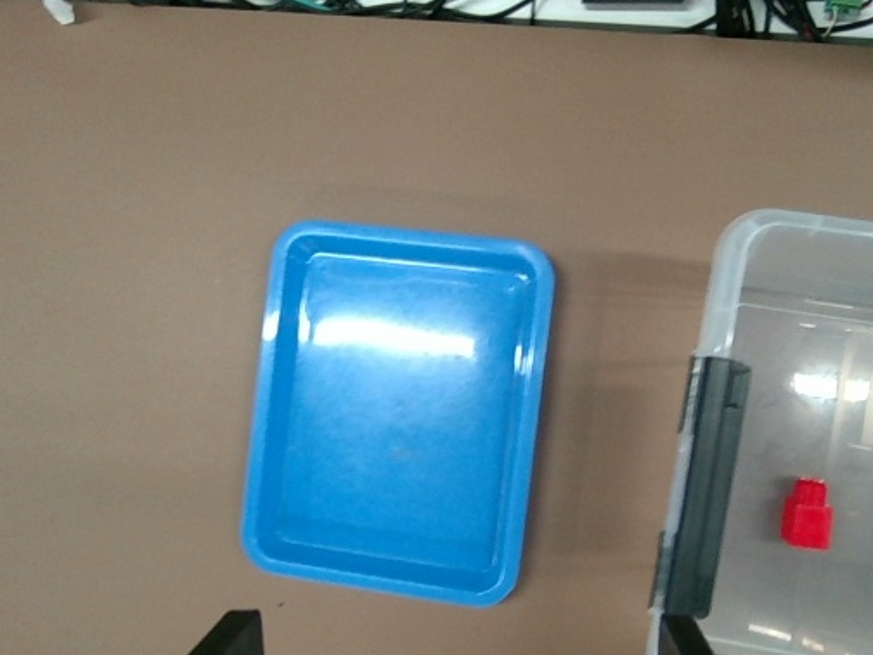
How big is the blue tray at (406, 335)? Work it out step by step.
Physical size ≈ 32.6 cm
Opposite edges: (374, 587), (417, 233)
Apparent size = √((417 - 374)² + (587 - 233)²) = 357 px
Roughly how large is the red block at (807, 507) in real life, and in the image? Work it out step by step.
Physical size ≈ 5.7 cm
Opposite edges: (807, 479), (807, 546)
Apparent size = 546 - 479 = 67 px
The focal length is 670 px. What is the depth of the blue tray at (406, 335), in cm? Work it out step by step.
Depth = focal length · physical size / apparent size = 670 · 32.6 / 357 = 61.2 cm
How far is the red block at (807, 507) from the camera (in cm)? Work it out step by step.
Depth = focal length · physical size / apparent size = 670 · 5.7 / 67 = 57.0 cm
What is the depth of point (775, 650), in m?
0.604
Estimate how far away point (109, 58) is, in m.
0.664
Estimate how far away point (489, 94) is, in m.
0.624
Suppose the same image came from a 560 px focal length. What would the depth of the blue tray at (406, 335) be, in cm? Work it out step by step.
Depth = focal length · physical size / apparent size = 560 · 32.6 / 357 = 51.1 cm
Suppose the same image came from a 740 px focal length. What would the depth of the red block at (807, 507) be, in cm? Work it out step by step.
Depth = focal length · physical size / apparent size = 740 · 5.7 / 67 = 63.0 cm
